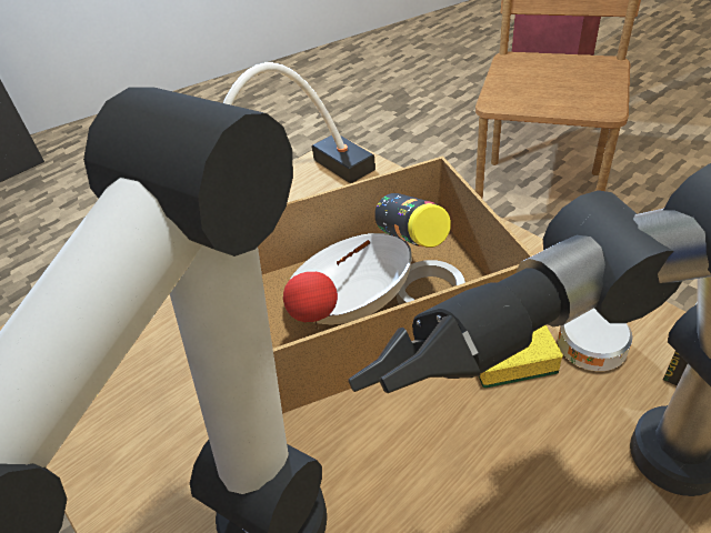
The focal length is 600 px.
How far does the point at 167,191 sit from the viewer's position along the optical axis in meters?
0.335

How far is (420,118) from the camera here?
8.943ft

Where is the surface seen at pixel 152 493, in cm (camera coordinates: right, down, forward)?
(-23.6, 26.4, 68.9)

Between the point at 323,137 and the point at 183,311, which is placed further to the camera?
the point at 323,137

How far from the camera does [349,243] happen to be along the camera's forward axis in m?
0.914

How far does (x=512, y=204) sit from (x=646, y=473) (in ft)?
5.442

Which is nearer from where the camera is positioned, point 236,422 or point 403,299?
point 236,422

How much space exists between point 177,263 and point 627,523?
53.6cm

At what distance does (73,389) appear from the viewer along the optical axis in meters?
0.341

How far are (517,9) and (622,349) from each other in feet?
5.207

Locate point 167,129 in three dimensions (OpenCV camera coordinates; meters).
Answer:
(-0.108, -0.079, 0.339)

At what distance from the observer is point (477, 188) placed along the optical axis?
2.048 metres

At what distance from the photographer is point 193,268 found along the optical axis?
386 millimetres

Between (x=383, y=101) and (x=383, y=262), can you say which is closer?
(x=383, y=262)

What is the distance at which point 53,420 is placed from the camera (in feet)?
1.114

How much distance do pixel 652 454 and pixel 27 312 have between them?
606mm

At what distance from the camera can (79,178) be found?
8.657ft
